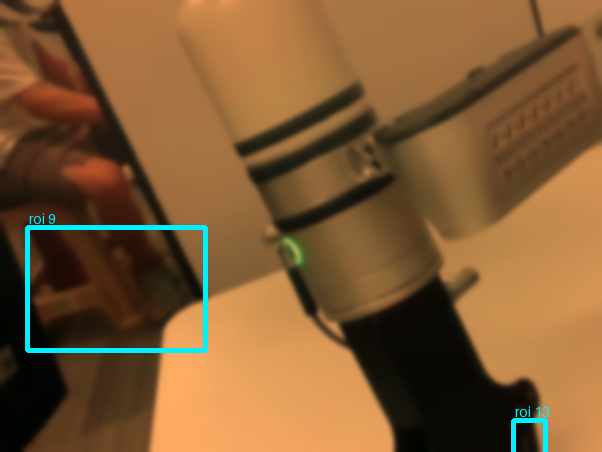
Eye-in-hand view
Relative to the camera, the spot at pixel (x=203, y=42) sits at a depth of 13.1 inches.
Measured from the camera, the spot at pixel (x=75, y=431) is 85.9 inches away.
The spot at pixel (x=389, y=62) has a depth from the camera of 32.4 inches.
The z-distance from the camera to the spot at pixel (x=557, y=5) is 32.0 inches.
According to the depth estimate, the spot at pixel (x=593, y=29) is 17.2 inches from the camera.
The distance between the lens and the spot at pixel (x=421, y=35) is 32.1 inches.
